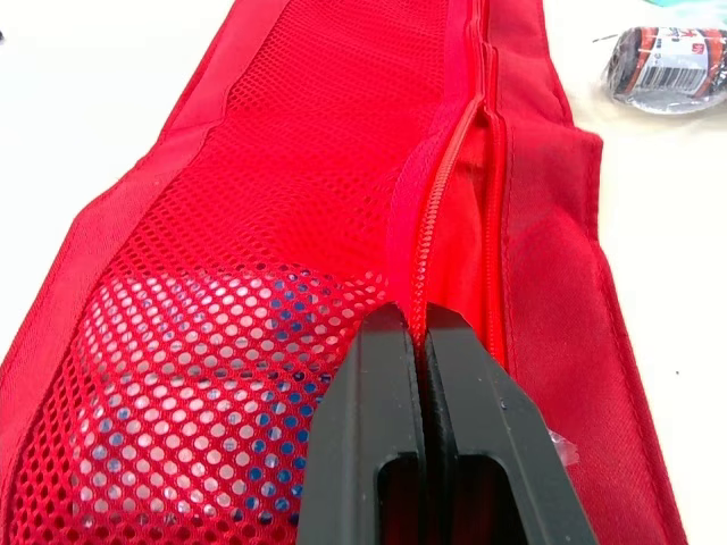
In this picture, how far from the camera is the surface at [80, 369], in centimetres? Around 11.1 centimetres.
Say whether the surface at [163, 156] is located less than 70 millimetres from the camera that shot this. no
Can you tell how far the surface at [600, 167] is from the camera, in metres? 0.179 metres, roughly.
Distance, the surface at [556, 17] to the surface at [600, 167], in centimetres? 13.2 centimetres
